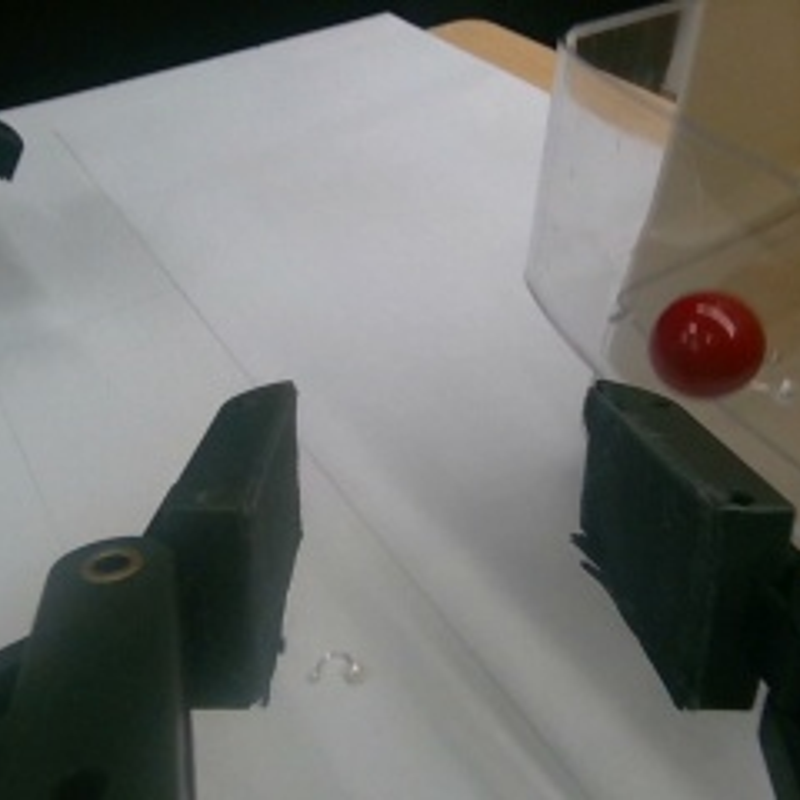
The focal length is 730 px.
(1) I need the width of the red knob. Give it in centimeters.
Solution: 1.6 cm
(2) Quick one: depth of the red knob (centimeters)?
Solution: 11.1 cm
